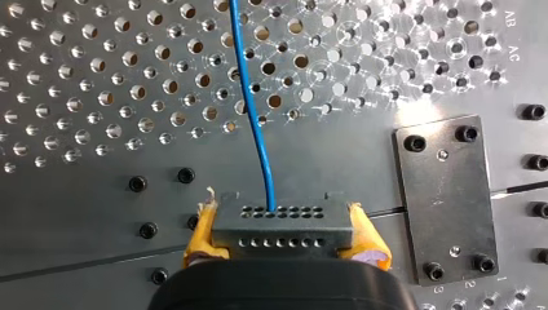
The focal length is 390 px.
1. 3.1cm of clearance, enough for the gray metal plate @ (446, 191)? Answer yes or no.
No.
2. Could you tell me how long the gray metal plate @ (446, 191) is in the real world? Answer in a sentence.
I'd put the gray metal plate @ (446, 191) at 9.8cm.
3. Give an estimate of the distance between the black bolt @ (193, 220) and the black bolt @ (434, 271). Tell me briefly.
Estimated: 15.3cm.
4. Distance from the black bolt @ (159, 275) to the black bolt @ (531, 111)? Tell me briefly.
About 24.7cm.
